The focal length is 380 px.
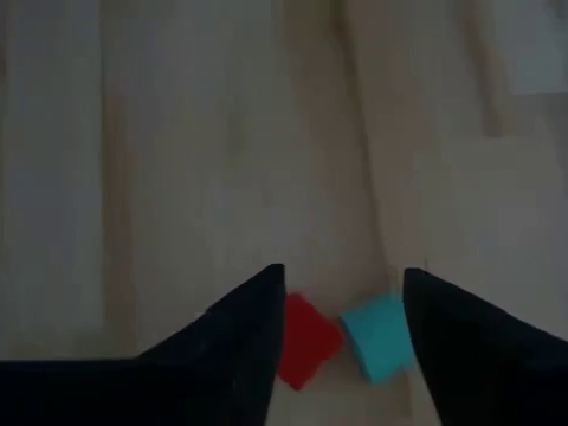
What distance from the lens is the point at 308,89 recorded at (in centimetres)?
22.0

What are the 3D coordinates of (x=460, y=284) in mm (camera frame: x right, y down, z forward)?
(94, 38, 197)

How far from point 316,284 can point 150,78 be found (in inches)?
5.69

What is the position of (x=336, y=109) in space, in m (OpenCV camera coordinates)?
(0.030, -0.059, 0.218)

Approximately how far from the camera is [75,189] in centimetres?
20.2

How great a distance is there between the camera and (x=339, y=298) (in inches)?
7.64

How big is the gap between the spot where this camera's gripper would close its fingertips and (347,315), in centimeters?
8.3

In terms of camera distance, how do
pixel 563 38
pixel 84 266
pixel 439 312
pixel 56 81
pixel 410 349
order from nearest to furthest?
1. pixel 439 312
2. pixel 410 349
3. pixel 84 266
4. pixel 56 81
5. pixel 563 38

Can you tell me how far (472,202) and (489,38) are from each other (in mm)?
111

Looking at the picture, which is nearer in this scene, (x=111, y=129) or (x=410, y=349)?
(x=410, y=349)

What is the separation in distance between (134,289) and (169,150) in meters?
0.07

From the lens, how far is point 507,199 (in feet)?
0.69

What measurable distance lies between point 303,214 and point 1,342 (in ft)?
0.50

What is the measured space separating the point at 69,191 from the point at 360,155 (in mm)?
153

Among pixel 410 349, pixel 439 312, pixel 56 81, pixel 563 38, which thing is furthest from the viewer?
pixel 563 38

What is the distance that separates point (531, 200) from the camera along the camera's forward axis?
0.21 meters

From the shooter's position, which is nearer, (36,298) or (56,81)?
(36,298)

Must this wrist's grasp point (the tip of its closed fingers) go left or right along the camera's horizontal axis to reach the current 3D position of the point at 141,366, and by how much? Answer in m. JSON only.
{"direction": "left", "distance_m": 0.032}

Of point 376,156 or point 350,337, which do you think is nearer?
point 350,337

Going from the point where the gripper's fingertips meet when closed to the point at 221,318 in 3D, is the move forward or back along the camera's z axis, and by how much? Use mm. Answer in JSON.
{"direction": "back", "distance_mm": 34}

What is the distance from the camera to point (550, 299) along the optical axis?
0.20m

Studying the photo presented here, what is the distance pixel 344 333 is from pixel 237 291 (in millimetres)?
114

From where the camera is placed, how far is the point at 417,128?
0.713ft

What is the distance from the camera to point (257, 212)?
0.666ft

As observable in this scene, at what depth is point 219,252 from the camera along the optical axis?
0.648ft

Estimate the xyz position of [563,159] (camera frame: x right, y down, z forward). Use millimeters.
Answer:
(167, -32, 216)

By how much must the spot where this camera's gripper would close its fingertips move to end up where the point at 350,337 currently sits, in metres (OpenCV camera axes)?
(0.013, 0.039, 0.070)
